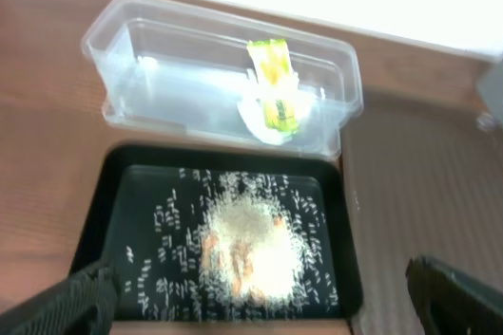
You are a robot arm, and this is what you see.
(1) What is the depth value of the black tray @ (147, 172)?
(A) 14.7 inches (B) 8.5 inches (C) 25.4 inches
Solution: A
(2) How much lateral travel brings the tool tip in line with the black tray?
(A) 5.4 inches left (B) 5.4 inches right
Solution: A
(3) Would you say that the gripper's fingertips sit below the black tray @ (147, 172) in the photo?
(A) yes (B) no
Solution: A
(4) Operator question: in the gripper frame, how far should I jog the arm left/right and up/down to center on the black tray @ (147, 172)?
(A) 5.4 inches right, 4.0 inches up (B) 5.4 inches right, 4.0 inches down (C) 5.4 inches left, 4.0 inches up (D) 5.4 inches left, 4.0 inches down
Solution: D
